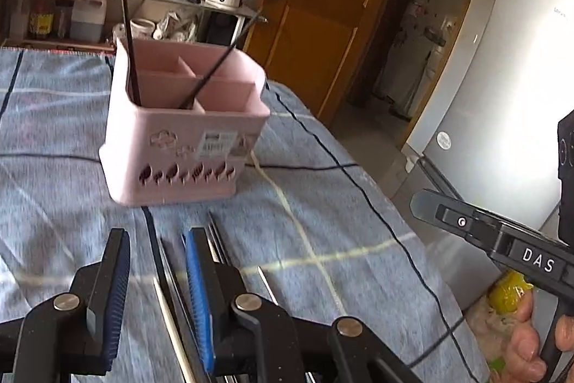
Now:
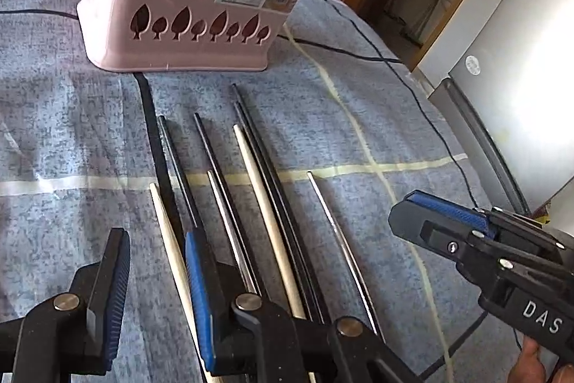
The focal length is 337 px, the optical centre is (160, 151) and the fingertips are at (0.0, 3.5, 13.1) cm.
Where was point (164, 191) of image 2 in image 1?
[162, 284]
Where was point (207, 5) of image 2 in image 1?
[189, 161]
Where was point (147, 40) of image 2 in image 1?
[150, 185]
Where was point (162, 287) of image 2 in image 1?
[161, 335]
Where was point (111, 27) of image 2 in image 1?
[126, 178]
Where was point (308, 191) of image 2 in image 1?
[257, 280]
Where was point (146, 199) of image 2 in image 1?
[152, 288]
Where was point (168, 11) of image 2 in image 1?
[163, 167]
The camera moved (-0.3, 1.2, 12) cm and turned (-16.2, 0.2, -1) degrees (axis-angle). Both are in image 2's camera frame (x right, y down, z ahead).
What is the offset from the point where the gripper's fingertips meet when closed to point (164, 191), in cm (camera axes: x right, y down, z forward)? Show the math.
Match in image 1: (162, 284)
Lens distortion: small
Without the rotation = (162, 284) rotated by (16.2, -0.2, 1) degrees = (159, 182)
Parallax in y = 182 - 191 = -9 px, too small to triangulate
Depth ≈ 16.9 cm
Right of the camera = (x - centre x) * depth / focal length = (164 - 160) * 16.9 / 337 = 0.2 cm
Down from the camera = (y - centre y) * depth / focal length = (191 - 151) * 16.9 / 337 = 2.0 cm
Offset = (right, down, depth) - fingertips = (0.2, 2.0, 16.9) - (0.0, 3.5, 13.1) = (0.2, -1.5, 3.8) cm
If I closed now, would that point be between the fingertips? no
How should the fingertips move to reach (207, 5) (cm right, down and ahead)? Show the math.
Match in image 1: (189, 161)
Lens distortion: too large to triangulate
Depth ≈ 20.0 cm
Right of the camera ≈ 3.0 cm
Down from the camera ≈ -9.4 cm
Offset = (right, down, depth) - fingertips = (3.0, -9.4, 20.0) - (0.0, 3.5, 13.1) = (3.0, -12.9, 6.9) cm
If I closed now, would that point be between the fingertips? no
